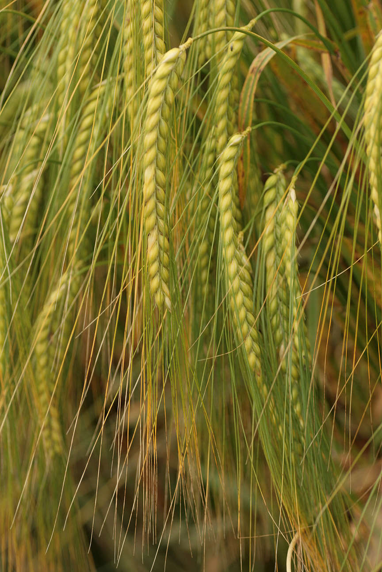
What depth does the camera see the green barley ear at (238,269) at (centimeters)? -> Along the camera's viewing axis, the green barley ear at (238,269) is 25.7 cm out.
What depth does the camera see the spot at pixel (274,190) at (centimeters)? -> Along the camera's viewing axis, the spot at pixel (274,190) is 28.0 cm out.
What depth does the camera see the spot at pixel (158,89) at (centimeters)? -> Along the camera's viewing axis, the spot at pixel (158,89) is 22.7 cm out.
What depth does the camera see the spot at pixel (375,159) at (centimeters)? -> Along the camera's viewing axis, the spot at pixel (375,159) is 21.5 cm out.
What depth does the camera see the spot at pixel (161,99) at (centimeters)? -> Along the camera's viewing axis, the spot at pixel (161,99) is 22.8 cm out.
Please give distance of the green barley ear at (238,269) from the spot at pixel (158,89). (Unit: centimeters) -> The 3D distance between the green barley ear at (238,269) and the spot at pixel (158,89) comes to 6.6 cm.
